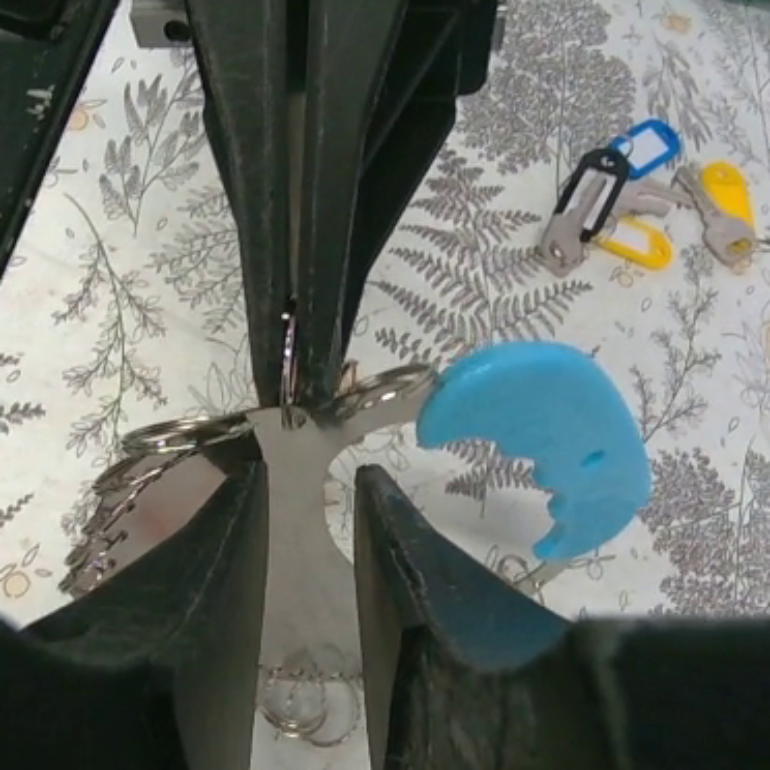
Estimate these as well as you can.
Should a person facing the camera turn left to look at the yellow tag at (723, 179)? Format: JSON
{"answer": "yes"}
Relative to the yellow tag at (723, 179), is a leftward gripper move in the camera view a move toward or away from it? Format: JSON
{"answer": "away from"}
